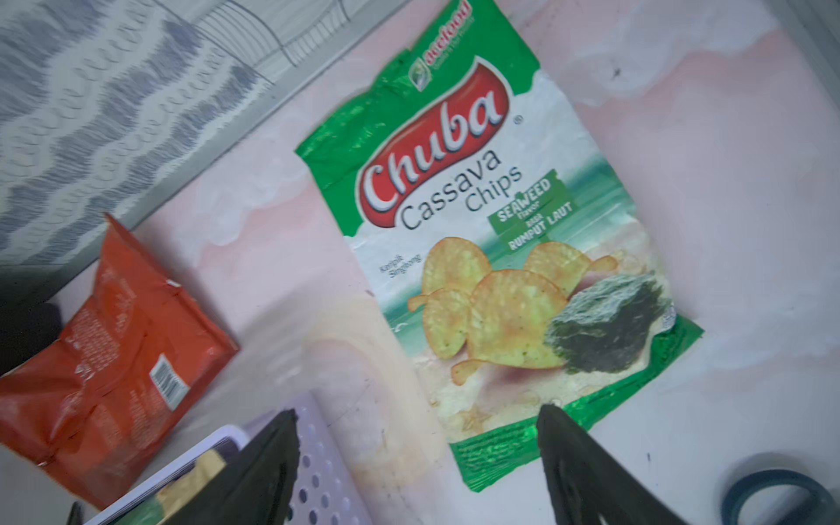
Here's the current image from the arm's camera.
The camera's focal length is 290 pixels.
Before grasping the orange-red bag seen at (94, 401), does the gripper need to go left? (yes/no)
yes
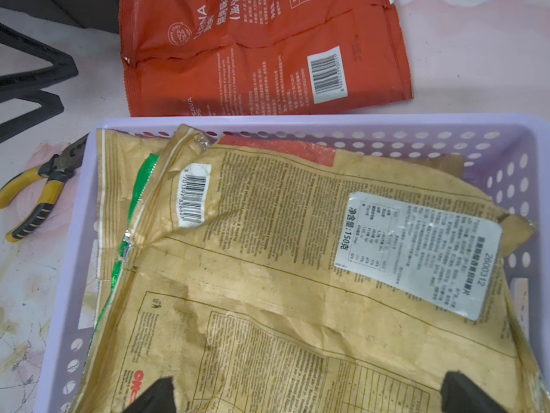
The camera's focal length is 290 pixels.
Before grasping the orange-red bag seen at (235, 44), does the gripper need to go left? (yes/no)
yes
